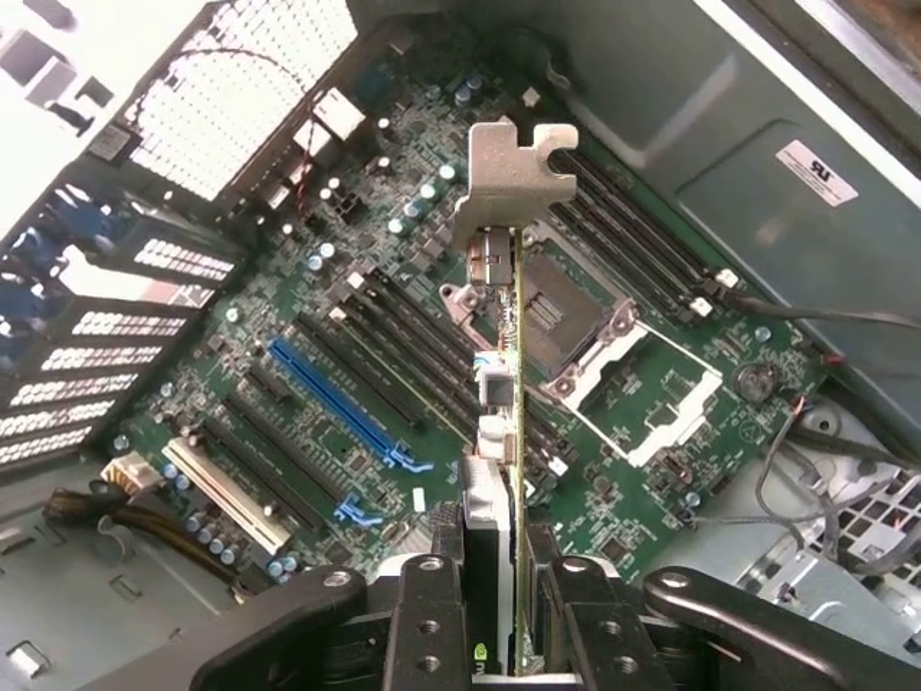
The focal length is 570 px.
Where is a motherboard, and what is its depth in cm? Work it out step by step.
Position in the image: (305, 431)
Endpoints: (269, 573), (636, 177)
Span in pixels = √((636 − 269)² + (573 − 177)²) = 540 px
Real span ≈ 30.5 cm
Distance from the camera = focal length × real span ÷ span in pixels = 570 × 30.5 ÷ 540 = 32.2 cm
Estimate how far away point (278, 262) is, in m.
0.324
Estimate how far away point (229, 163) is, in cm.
27.5
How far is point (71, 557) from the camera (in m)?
0.262
